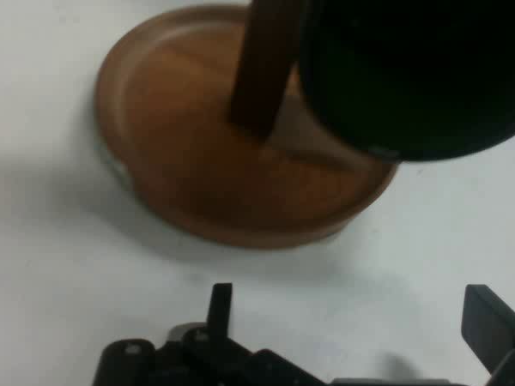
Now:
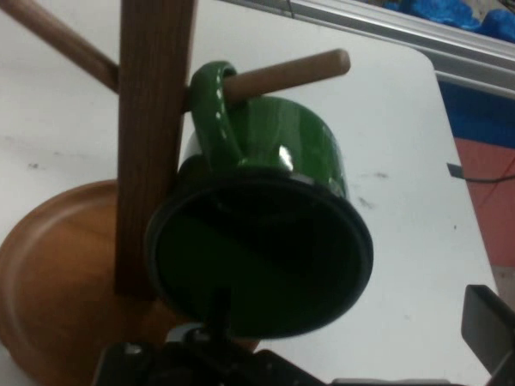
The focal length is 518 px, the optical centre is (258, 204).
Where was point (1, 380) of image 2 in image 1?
[113, 202]
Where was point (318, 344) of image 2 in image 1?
[445, 193]
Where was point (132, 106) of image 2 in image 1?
out of view
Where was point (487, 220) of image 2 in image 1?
out of view
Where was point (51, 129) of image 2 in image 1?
out of view
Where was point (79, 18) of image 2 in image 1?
out of view
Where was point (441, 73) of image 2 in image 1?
out of view
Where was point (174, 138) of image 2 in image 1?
out of view
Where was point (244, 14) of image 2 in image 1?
out of view
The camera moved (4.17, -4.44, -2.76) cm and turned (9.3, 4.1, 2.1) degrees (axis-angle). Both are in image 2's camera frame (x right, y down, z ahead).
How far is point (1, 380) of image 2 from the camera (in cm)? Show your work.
Same point in image 1: (113, 202)
Lens distortion: small
With the camera's turn undone = (113, 202) rotated by (-9.3, -4.1, -2.1) degrees = (71, 294)
Shift in y = 294 - 380 = -86 px
Pixels from centre = 294 - 204 = 90 px
Depth = (focal length * move down - pixels from centre * move ahead) / shift = (518 * (-4.44) - 90 * (-2.76)) / (-86) = (-2299.92 - (-248.4)) / (-86) = -2051.52 / (-86) = 23.9 cm
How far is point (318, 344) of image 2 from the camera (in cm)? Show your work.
Same point in image 1: (445, 193)
Lens distortion: small
With the camera's turn undone = (445, 193) rotated by (-9.3, -4.1, -2.1) degrees = (406, 271)
Shift in x = 406 - 318 = 88 px
Pixels from centre = 406 - 258 = 148 px
Depth = (focal length * move right - pixels from centre * move ahead) / shift = (518 * 4.17 - 148 * (-2.76)) / 88 = (2160.06 - (-408.48)) / 88 = 2568.54 / 88 = 29.2 cm
